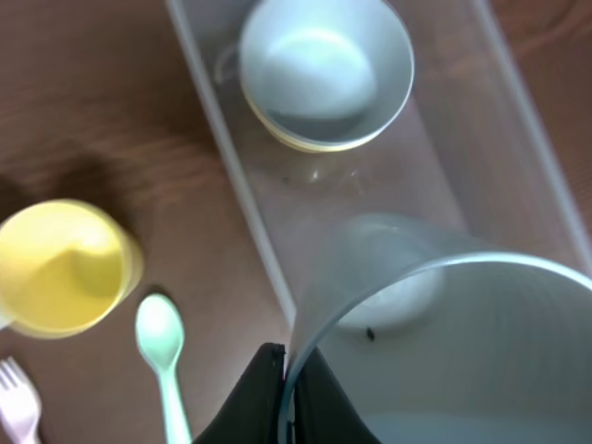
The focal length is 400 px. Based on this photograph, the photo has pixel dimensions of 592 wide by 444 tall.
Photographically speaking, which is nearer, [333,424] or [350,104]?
[333,424]

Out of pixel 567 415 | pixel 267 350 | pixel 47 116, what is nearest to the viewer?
pixel 267 350

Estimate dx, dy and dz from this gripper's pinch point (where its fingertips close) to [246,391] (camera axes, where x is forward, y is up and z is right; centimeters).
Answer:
(-2.5, 0.4, -0.5)

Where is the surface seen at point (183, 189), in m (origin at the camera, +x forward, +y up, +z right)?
(0.315, 0.026, -0.089)

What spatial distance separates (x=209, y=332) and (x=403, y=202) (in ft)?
0.62

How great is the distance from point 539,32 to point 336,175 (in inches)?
9.42

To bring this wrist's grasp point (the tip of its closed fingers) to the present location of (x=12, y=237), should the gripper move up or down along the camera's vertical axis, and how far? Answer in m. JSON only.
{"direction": "up", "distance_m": 0.025}

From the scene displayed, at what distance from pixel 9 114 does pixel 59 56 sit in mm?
60

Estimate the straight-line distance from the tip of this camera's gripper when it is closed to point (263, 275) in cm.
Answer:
22.4

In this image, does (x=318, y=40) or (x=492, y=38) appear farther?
(x=492, y=38)

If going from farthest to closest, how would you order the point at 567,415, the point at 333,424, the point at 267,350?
the point at 567,415, the point at 267,350, the point at 333,424

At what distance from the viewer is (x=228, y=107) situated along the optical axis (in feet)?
1.07

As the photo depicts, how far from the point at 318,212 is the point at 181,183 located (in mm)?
112

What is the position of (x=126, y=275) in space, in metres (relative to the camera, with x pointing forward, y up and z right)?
(0.232, -0.032, -0.100)

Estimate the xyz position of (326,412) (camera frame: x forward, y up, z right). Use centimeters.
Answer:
(6.4, -3.1, 0.5)

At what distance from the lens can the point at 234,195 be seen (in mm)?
320

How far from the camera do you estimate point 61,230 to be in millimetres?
244

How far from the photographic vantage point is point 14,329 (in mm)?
287

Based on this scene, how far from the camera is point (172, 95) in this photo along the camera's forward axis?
0.32m

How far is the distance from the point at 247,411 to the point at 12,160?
32.3 centimetres

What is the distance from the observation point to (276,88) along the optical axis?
0.32 metres

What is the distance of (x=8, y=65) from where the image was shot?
0.30 meters

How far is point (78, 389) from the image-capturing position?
29.0 centimetres

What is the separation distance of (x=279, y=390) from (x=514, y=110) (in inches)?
14.73

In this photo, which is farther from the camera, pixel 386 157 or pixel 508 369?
pixel 386 157

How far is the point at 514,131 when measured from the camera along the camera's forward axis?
36.1 cm

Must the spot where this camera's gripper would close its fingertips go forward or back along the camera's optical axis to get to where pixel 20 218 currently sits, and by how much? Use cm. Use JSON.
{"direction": "forward", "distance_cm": 12.2}
